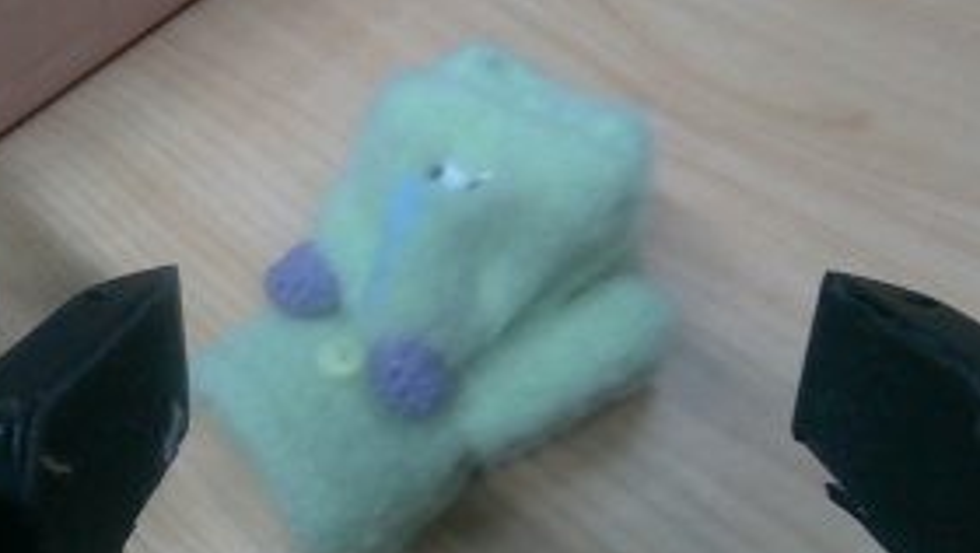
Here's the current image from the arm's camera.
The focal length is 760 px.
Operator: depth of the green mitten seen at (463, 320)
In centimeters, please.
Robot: Maybe 15.4 centimeters.
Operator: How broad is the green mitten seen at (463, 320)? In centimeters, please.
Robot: Something like 10.6 centimeters.
